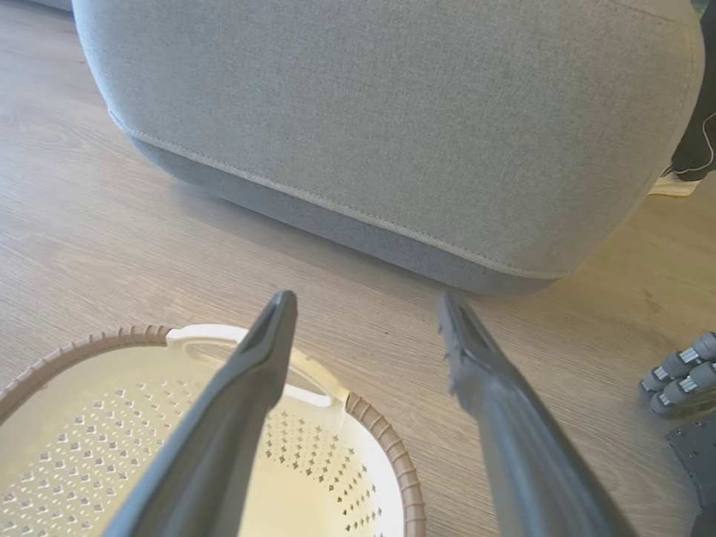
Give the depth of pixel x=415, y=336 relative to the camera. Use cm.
42
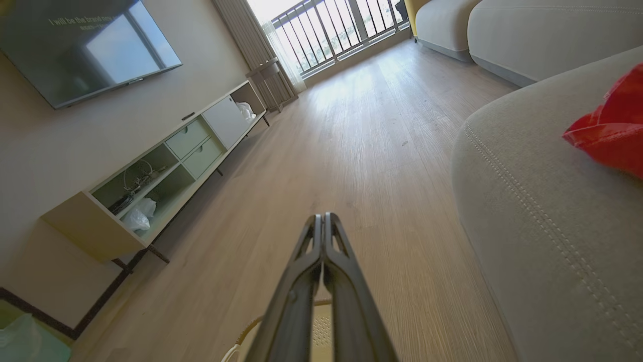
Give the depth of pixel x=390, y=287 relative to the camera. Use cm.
61
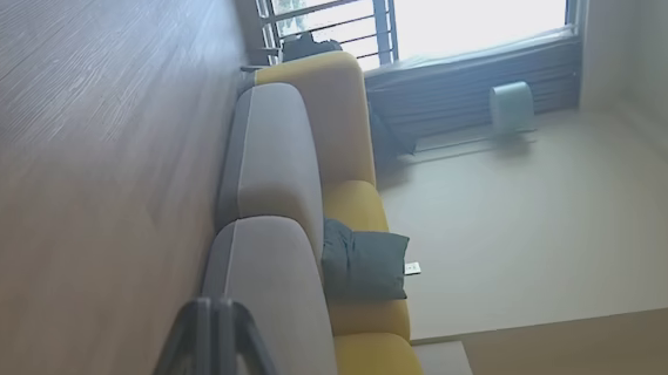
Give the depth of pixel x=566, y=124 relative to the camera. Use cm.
384
